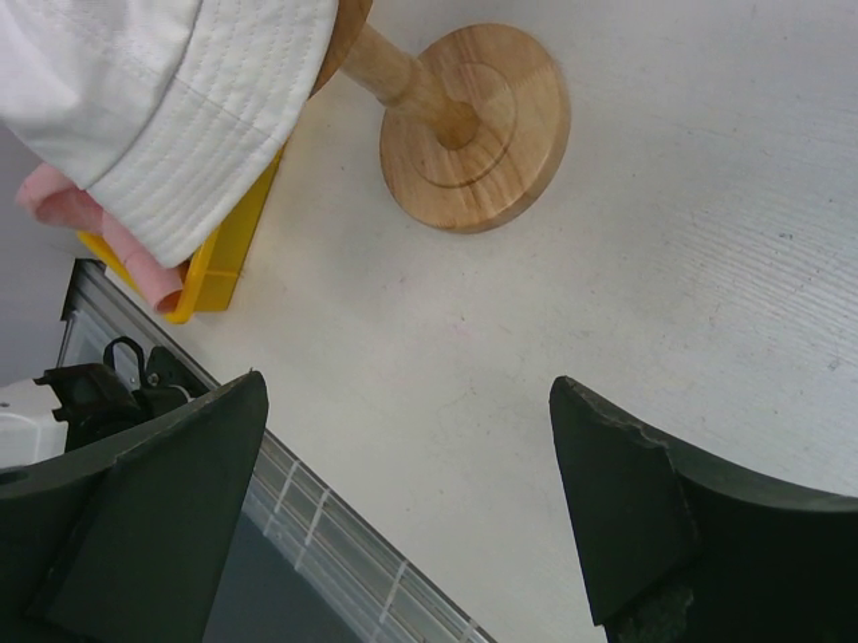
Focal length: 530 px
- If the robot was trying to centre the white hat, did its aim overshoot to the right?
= yes
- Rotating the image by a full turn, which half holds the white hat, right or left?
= left
